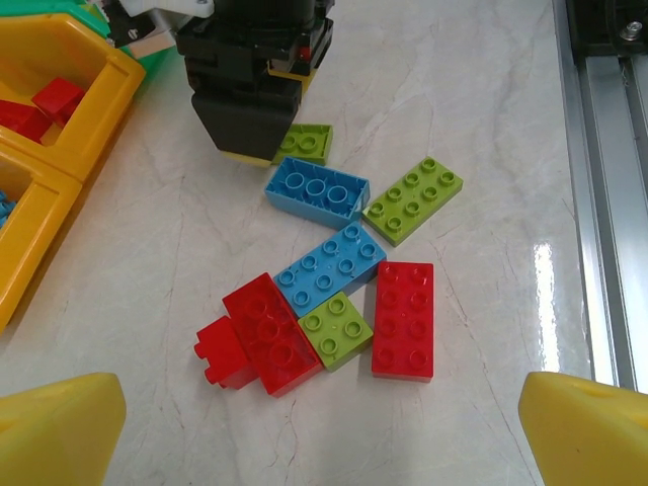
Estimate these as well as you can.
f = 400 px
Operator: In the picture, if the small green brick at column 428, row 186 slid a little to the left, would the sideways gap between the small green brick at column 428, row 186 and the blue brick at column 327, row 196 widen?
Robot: no
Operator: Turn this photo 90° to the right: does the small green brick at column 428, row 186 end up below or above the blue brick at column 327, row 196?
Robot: below
